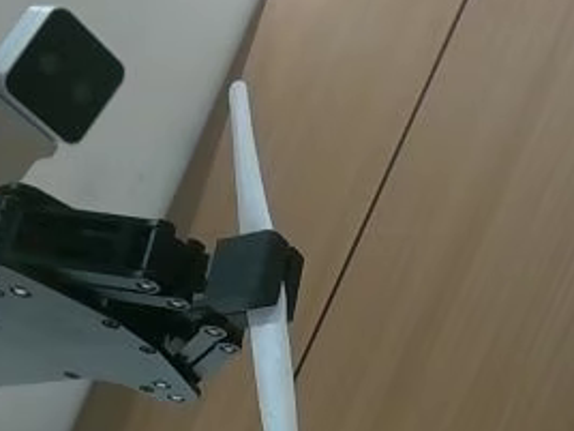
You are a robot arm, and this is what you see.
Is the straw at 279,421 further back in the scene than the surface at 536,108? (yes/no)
No.
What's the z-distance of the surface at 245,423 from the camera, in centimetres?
Estimated at 75.6 centimetres.
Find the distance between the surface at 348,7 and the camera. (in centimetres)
About 86.5 centimetres.
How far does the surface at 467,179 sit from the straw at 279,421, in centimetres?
About 51.0 centimetres.
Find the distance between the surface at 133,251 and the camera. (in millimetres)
That's 209 millimetres.
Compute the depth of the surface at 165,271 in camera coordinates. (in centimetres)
It's roughly 21.1 centimetres from the lens.
